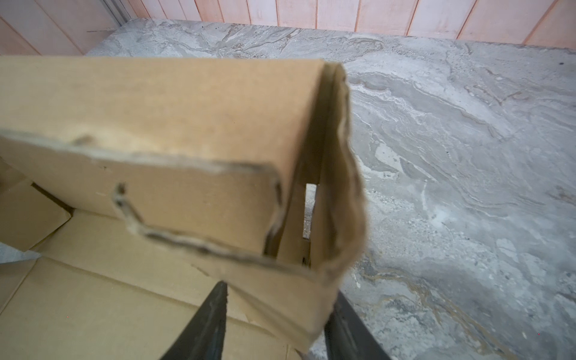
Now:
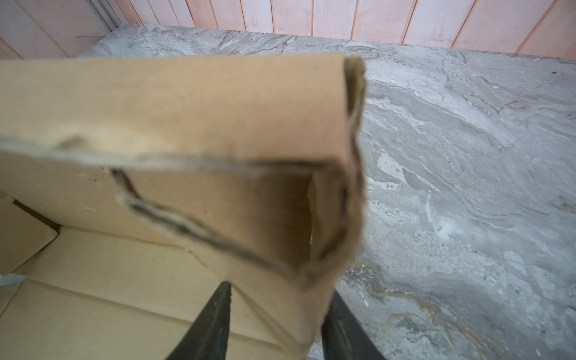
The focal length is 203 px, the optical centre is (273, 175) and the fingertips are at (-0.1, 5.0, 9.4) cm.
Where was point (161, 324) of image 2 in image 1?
[162, 304]
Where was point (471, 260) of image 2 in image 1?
[463, 246]
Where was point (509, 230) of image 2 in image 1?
[504, 219]
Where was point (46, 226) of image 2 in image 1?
[60, 208]
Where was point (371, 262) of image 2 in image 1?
[365, 247]
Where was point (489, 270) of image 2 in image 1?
[481, 256]
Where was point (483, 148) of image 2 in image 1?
[482, 138]
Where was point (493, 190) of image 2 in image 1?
[490, 180]
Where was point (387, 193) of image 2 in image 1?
[383, 182]
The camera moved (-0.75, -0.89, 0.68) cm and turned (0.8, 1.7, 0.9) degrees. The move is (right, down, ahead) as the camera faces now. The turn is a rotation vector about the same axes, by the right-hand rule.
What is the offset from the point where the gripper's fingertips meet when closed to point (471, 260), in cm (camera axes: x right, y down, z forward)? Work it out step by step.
Match in image 1: (463, 246)
Lens distortion: small
With the camera's turn undone = (463, 246) rotated by (-0.8, -1.7, -0.9) degrees = (454, 244)
Parallax in x = 454 - 471 = -17 px
Pixels from centre = 454 - 273 = 181 px
Depth = (focal length × move right - pixels from centre × move ahead) / parallax = (203 × (-0.75) - 181 × 0.68) / (-17) = (-152.25 - 123.08) / (-17) = -275.33 / (-17) = 16.2 cm
Right of the camera ≈ 15.9 cm
Down from the camera ≈ 6.4 cm
From the fingertips = (right, down, depth) - fingertips = (15.9, 6.4, 16.2) - (-0.1, 5.0, 9.4) = (16.0, 1.4, 6.8) cm
If I closed now, would that point be between the fingertips? no
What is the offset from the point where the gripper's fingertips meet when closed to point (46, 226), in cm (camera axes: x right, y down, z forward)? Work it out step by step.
Match in image 1: (60, 208)
Lens distortion: small
With the camera's turn undone = (60, 208) rotated by (-0.8, -1.7, -0.9) degrees = (47, 216)
Parallax in y = 216 - 226 = -10 px
Pixels from centre = 216 - 175 = 41 px
Depth = (focal length × move down - pixels from centre × move ahead) / parallax = (203 × (-0.89) - 41 × 0.68) / (-10) = (-180.67 - 27.88) / (-10) = -208.55 / (-10) = 20.9 cm
Right of the camera ≈ -23.6 cm
Down from the camera ≈ 5.0 cm
From the fingertips = (right, down, depth) - fingertips = (-23.6, 5.0, 20.9) - (-0.1, 5.0, 9.4) = (-23.5, 0.0, 11.5) cm
If I closed now, would that point be between the fingertips? no
